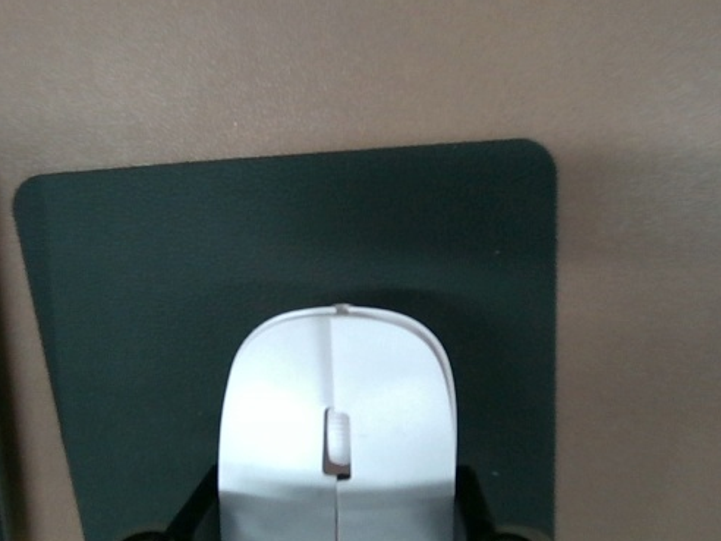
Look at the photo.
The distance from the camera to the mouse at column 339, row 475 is 13 cm.
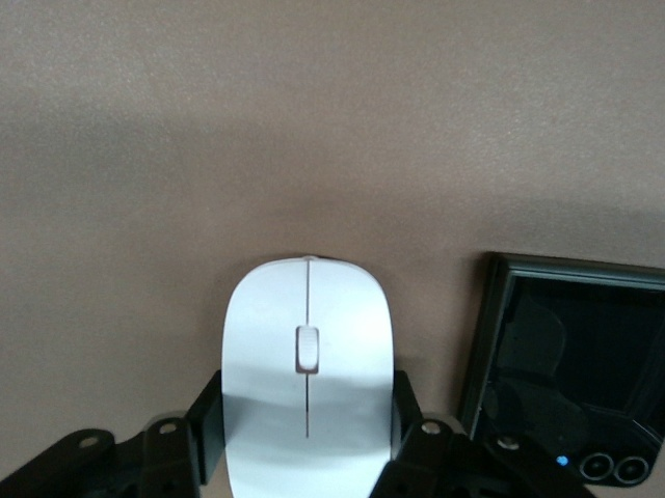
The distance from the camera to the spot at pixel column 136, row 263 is 14 cm.
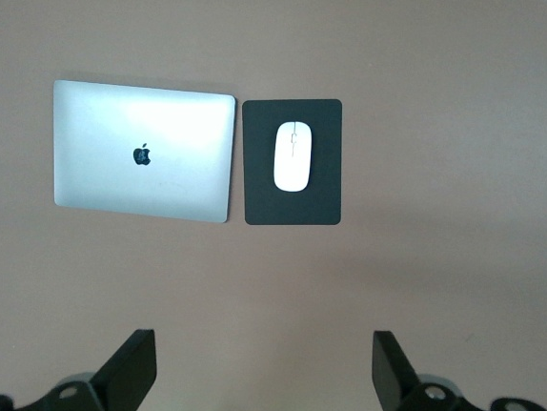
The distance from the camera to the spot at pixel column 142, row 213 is 65 cm.
